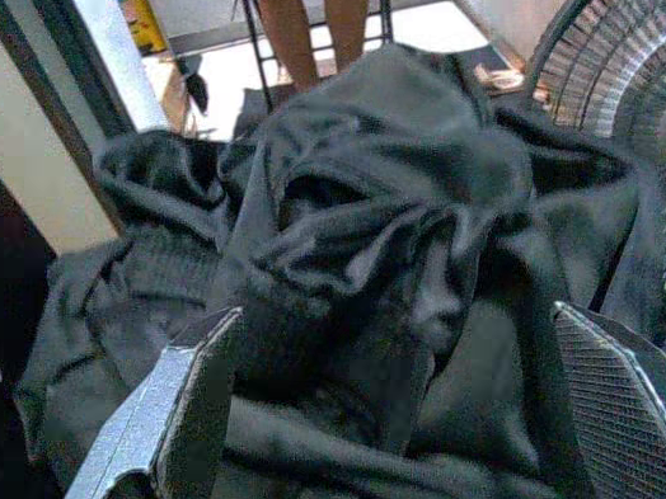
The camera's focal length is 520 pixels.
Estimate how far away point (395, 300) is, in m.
0.196
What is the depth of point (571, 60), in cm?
39.9
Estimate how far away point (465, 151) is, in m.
0.238
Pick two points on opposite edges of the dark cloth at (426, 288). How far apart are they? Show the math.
True size ≈ 28.8 cm
Opposite edges: (38, 342), (659, 256)
Size in the image = √((659 − 38)² + (342 − 256)²) = 627 px
